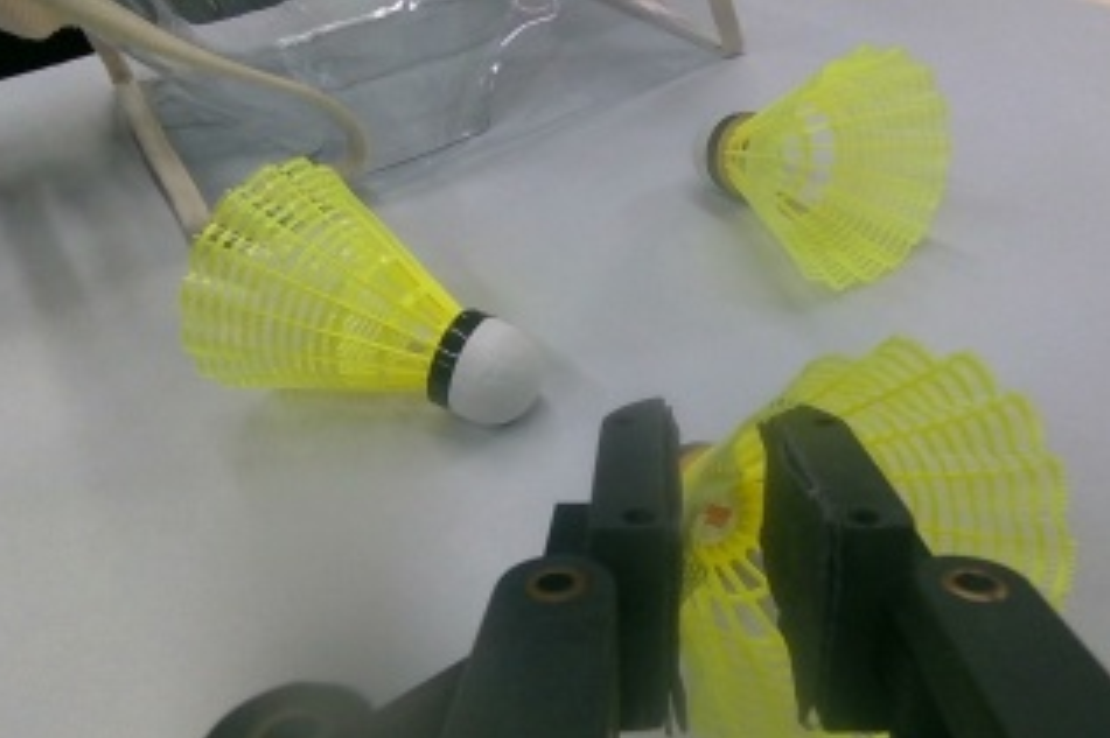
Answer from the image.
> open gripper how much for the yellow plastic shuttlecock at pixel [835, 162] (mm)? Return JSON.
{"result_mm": 59}
